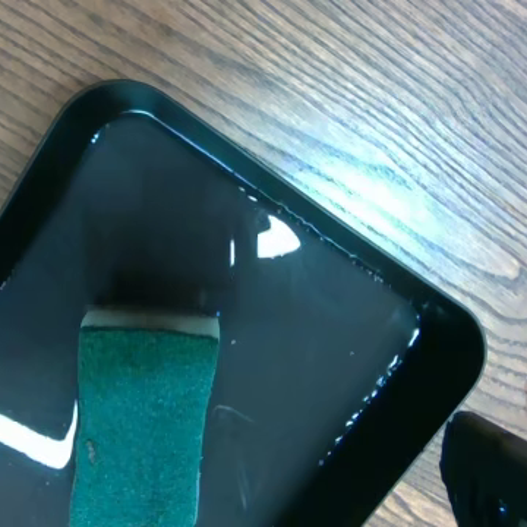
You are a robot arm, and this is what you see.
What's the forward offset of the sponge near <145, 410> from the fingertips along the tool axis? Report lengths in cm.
7.3
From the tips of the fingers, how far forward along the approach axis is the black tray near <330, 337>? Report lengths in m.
0.114
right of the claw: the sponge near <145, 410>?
no
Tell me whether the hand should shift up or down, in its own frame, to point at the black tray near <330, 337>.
down
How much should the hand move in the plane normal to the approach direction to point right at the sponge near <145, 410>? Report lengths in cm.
left: 2.6, down: 6.3
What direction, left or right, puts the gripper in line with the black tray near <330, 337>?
right
